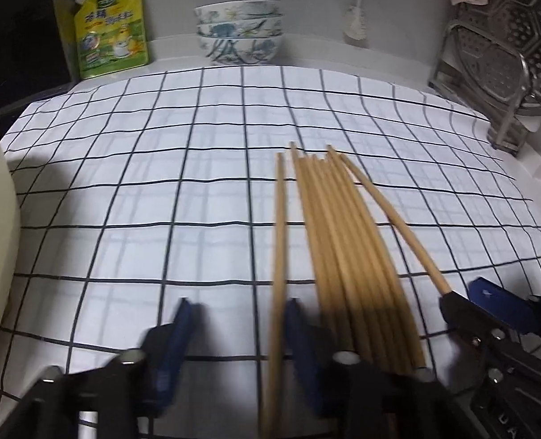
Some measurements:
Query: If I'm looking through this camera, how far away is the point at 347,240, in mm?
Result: around 154 mm
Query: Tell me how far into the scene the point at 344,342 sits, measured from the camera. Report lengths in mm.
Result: around 114 mm
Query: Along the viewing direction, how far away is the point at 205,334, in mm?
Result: around 114 mm
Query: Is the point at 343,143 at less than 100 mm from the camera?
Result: no
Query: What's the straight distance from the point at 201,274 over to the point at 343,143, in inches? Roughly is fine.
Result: around 7 in
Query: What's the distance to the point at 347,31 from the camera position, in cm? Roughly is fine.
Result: around 38 cm
